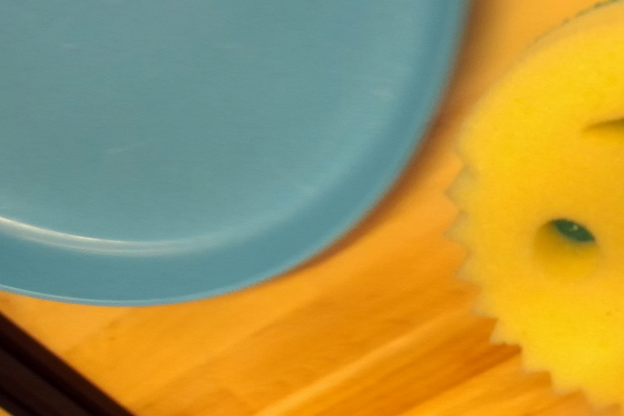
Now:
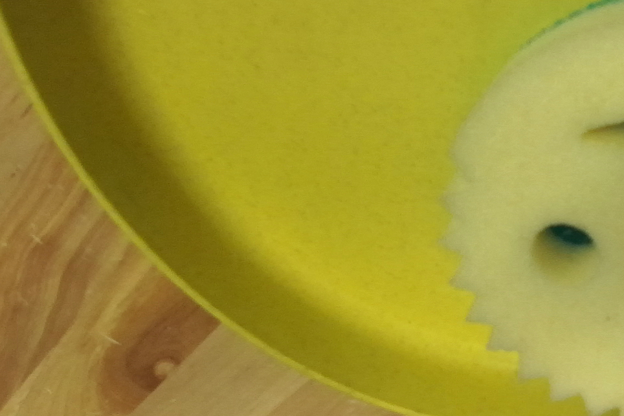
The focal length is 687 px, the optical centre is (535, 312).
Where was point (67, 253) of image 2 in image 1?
out of view
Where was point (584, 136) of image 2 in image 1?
moved
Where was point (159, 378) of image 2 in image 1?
out of view
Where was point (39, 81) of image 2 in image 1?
out of view
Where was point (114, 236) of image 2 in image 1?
out of view
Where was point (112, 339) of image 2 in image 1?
out of view
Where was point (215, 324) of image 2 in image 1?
out of view
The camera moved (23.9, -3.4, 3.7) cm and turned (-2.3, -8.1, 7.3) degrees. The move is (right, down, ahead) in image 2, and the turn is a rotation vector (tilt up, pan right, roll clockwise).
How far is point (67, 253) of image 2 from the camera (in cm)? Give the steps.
Same point in image 1: out of view, so can't triangulate
Depth by eye ≈ 21.7 cm
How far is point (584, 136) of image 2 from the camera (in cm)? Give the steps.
Same point in image 1: it moved, so can't triangulate
Depth by eye ≈ 14.1 cm
